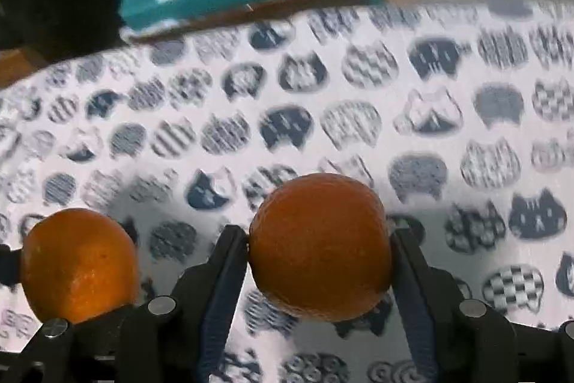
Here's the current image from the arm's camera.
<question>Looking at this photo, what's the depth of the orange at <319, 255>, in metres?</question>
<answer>Its depth is about 0.097 metres.</answer>
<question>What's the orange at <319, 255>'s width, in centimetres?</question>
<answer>roughly 4.2 centimetres</answer>
